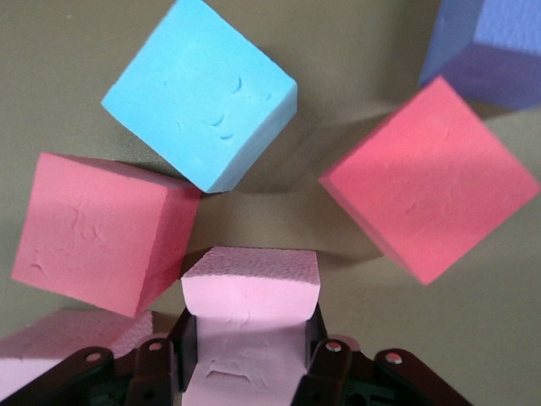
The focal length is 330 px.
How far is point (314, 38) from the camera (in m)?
0.187
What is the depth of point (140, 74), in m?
0.136
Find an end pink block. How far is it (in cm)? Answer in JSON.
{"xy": [250, 298], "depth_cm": 13.6}
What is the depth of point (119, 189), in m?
0.139
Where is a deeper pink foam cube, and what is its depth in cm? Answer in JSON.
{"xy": [431, 182], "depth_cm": 13.1}
